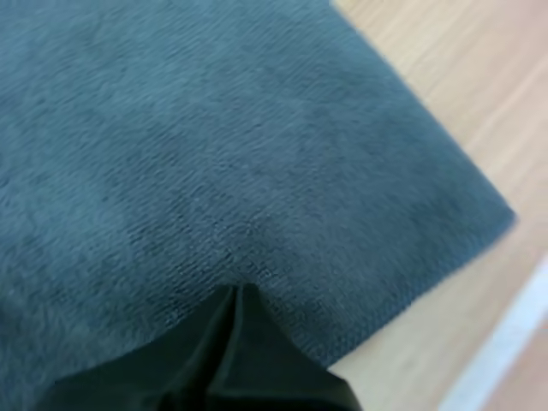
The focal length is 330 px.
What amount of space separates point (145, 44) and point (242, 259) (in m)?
0.093

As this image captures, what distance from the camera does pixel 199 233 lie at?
0.387 ft

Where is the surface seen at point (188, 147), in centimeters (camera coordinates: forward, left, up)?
(12.3, 3.3, 2.3)

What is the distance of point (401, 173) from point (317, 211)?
3.5 cm

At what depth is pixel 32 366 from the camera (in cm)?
10.9

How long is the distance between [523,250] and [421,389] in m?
0.068

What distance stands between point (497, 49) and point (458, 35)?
0.059 ft

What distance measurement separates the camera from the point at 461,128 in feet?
0.451

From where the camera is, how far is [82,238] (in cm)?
11.7

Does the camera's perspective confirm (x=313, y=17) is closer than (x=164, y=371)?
No

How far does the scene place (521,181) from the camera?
0.134 meters

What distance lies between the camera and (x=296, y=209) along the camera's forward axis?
11.9cm

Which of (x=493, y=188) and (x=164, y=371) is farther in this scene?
(x=493, y=188)

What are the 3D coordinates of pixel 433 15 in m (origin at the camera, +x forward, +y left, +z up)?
(0.144, -0.068, 0.085)

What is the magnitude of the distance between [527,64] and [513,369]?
4.94 inches

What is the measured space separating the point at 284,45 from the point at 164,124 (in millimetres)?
56

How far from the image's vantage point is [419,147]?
126 mm

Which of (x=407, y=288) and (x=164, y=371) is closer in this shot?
(x=164, y=371)

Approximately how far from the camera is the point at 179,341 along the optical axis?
0.071 metres

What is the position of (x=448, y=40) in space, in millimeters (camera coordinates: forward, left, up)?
(143, -74, 73)

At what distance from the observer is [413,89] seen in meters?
0.139
